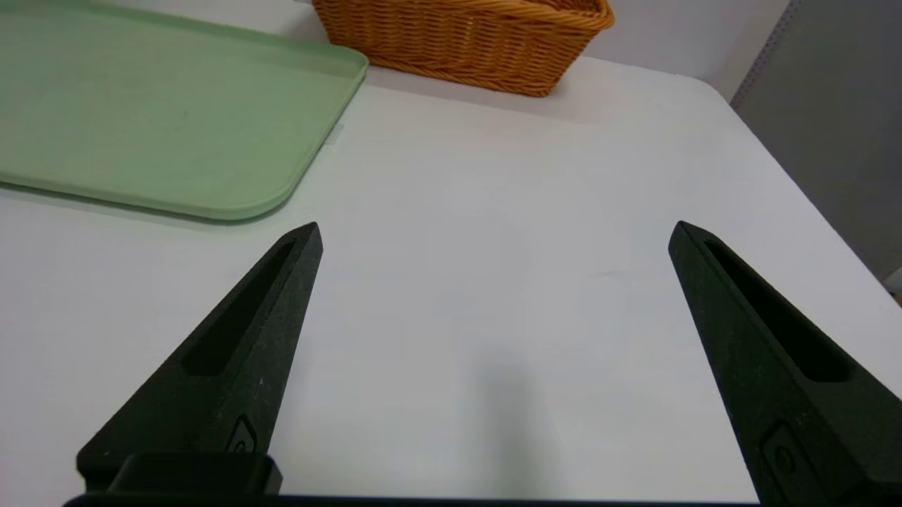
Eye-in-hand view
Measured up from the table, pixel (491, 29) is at 5.7 cm.
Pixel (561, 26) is 7.3 cm above the table.
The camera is 17.8 cm above the table.
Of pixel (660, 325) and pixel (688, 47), pixel (660, 325) is lower.
